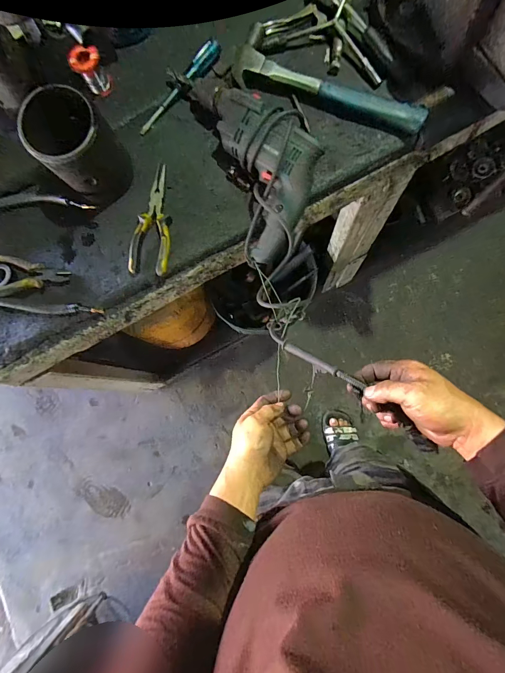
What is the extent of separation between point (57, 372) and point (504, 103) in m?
0.866

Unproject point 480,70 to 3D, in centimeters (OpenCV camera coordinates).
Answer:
(33.1, -38.5, 48.1)

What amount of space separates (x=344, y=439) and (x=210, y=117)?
3.294 ft

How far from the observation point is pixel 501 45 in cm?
44.7

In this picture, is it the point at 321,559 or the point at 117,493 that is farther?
the point at 117,493

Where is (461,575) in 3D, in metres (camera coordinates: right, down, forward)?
(0.153, 0.175, 0.242)

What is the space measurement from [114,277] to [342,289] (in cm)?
90.4

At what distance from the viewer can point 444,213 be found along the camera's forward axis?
3.719 feet

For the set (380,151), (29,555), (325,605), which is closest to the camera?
(325,605)

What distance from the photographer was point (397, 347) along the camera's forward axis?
1.241 metres

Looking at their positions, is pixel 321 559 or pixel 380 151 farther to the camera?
pixel 380 151

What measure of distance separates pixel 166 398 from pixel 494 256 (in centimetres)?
128.0

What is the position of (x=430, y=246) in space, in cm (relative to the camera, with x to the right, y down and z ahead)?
(63.8, -32.4, 118.8)

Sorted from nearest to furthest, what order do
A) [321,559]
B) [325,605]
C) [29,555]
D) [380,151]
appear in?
[325,605]
[321,559]
[380,151]
[29,555]

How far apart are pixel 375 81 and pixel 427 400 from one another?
0.517 meters

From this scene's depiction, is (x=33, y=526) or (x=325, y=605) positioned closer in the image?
(x=325, y=605)

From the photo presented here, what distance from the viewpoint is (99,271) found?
55.6 cm

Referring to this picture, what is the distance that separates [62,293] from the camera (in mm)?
544

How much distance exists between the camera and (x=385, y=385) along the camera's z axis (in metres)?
0.381

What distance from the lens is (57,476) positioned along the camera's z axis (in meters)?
1.209

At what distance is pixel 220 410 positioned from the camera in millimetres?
1268

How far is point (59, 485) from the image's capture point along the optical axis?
3.971 ft

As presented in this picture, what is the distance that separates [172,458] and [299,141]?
3.680 ft
